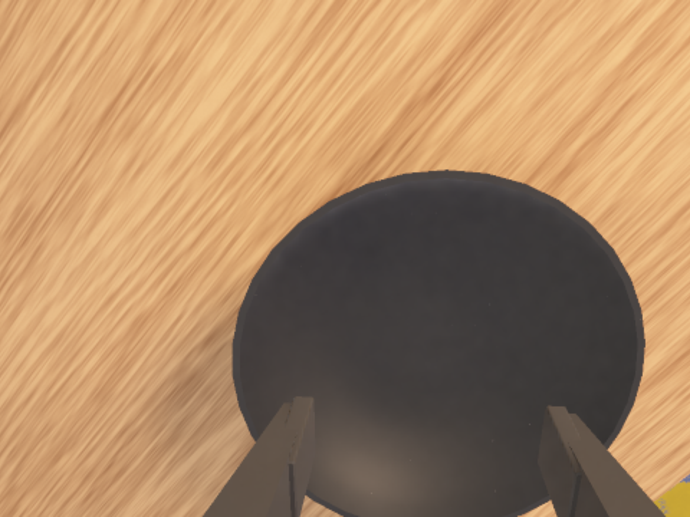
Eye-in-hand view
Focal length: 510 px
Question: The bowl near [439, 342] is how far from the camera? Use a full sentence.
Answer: The distance from the camera to the bowl near [439, 342] is 9.4 inches.

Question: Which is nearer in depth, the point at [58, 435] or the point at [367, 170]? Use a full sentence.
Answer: For the point at [58, 435] versus the point at [367, 170], closer to the camera is the point at [367, 170].

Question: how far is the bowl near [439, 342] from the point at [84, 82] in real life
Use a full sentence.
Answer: From the point at [84, 82] to the bowl near [439, 342] it is 7.4 inches.

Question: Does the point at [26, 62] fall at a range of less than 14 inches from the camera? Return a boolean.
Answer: true

